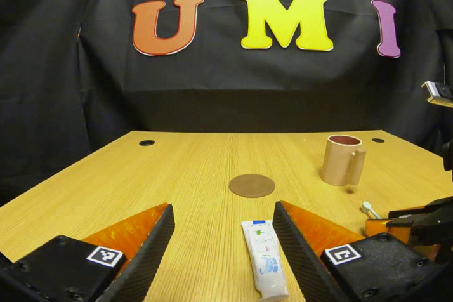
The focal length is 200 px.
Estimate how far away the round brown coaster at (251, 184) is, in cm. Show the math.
Physical size ≈ 8.7 cm
Edges: (229, 185), (275, 185)
Size in pixels = 275 - 229 = 46 px
Distance from the camera = focal length × physical size / size in pixels = 200 × 8.7 / 46 = 37.8 cm
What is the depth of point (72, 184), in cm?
31.3
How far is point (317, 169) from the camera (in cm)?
41.9
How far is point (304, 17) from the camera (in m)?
0.611
